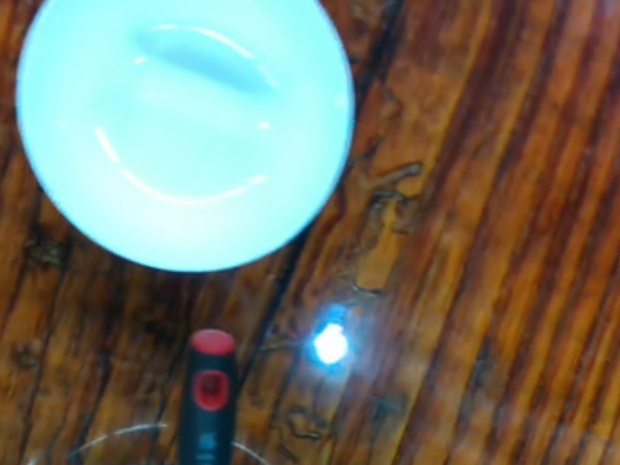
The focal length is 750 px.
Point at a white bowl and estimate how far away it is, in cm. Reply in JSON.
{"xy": [184, 94], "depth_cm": 41.2}
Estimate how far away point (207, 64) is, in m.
0.41
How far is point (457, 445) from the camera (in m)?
0.47
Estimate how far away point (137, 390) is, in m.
0.44
